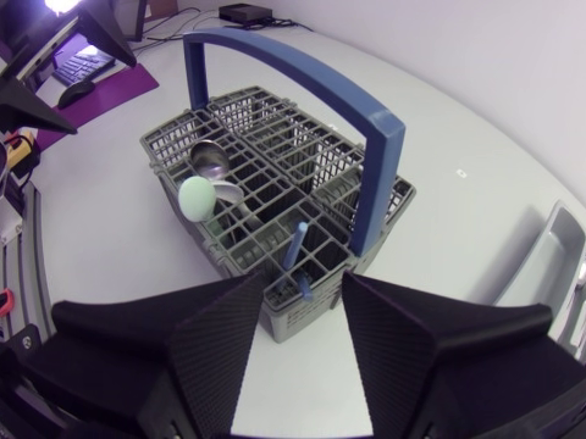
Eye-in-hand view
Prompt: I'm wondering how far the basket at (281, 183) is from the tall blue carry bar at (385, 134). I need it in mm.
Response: Approximately 111 mm

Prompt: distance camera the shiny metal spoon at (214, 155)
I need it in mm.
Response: Approximately 198 mm

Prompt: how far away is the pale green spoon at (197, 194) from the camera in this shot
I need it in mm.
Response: Approximately 140 mm

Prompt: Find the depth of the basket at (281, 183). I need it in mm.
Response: Approximately 204 mm

